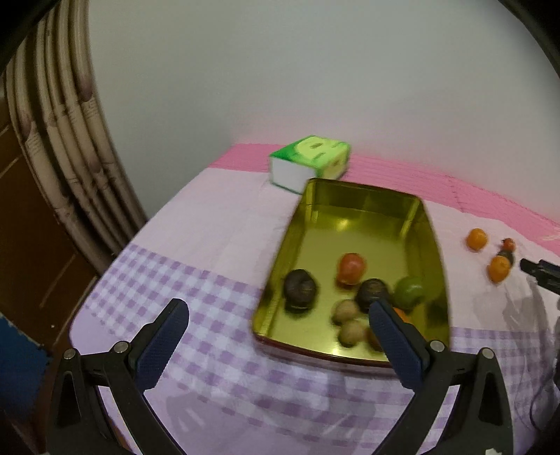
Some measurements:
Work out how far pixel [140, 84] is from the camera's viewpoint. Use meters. Maybe 0.470 m.
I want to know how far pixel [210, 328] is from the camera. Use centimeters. It's about 20.3 cm away.
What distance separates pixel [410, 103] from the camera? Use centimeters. Maybe 33.4 cm.
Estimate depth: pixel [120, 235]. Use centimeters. Pixel [120, 235] sits about 87.7 cm away.
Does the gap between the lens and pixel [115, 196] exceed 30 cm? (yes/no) Yes.
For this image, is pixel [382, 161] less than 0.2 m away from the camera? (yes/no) No.
